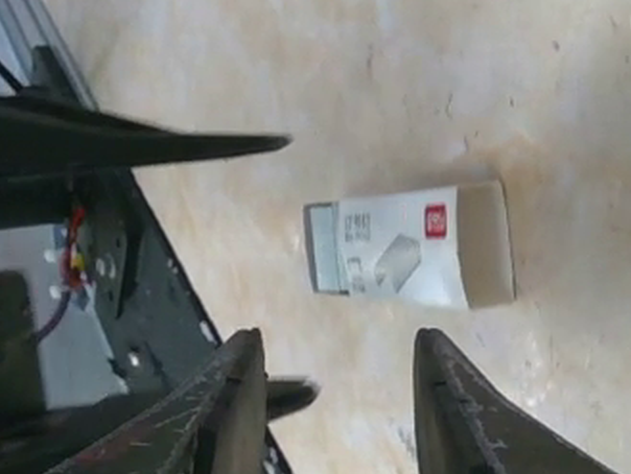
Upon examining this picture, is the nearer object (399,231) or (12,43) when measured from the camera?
(399,231)

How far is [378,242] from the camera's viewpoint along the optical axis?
22.9 centimetres

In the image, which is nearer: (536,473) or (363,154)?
(536,473)

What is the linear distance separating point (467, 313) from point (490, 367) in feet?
0.052

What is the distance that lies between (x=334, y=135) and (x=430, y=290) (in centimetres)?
8.1

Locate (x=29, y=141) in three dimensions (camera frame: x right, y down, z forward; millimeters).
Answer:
(-58, -20, 172)

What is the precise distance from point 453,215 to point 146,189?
0.873ft

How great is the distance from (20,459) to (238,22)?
7.65 inches

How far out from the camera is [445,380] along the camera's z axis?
11.2 cm

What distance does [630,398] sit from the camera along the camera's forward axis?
0.181 metres

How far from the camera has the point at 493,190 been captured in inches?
8.09

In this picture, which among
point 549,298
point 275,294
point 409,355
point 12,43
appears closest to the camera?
point 549,298

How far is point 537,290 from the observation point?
0.201m

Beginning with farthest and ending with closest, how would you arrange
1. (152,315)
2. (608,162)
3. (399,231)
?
(152,315), (399,231), (608,162)

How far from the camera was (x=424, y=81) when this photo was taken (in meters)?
0.228

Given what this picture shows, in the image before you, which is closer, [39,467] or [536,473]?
[536,473]

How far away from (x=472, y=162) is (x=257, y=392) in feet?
0.367

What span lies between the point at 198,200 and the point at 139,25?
0.101 meters

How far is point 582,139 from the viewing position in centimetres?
18.2

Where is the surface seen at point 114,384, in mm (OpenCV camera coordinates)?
(-122, 90, 514)

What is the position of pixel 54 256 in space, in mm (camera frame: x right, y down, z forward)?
(-184, 13, 601)

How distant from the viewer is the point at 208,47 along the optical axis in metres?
0.349

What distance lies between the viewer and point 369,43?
24.8 cm
